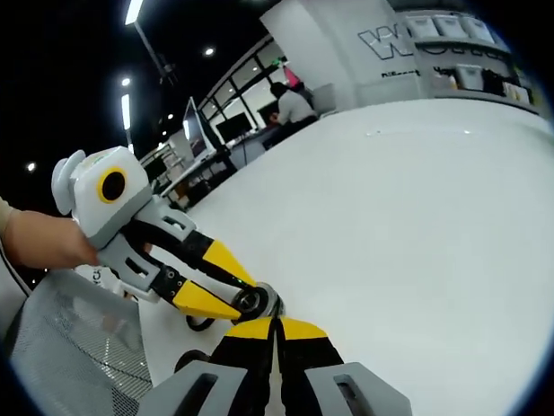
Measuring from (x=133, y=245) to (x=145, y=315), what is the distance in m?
0.172

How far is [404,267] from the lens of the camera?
112 mm

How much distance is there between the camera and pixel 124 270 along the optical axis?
0.349ft

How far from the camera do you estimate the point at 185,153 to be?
4.168m

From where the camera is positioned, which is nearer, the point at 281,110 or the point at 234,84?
the point at 281,110

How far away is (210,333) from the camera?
5.47 inches

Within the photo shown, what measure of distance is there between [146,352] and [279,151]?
657 mm

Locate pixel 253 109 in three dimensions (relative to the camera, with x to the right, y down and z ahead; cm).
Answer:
(-48.4, -209.5, 361.3)

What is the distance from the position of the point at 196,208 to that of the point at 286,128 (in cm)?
170.8

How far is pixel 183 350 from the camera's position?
12.9 centimetres

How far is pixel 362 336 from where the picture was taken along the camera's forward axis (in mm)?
88

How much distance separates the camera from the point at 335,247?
6.52 inches

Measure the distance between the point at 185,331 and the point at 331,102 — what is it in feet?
7.788

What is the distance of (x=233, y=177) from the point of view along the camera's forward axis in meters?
0.661

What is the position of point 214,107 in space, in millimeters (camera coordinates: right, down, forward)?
(-1506, -2476, 3991)

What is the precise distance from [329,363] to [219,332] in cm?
12.2

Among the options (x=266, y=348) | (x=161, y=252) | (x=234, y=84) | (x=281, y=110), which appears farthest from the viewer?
(x=234, y=84)

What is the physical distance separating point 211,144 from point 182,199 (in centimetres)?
319.5

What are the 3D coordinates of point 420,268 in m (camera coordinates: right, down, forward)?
(0.104, 0.041, 0.103)

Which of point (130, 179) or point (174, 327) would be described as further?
point (174, 327)

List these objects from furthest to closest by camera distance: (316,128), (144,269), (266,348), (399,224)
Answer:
(316,128) > (399,224) > (144,269) > (266,348)

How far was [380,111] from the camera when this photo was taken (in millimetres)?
594

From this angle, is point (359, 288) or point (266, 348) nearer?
point (266, 348)
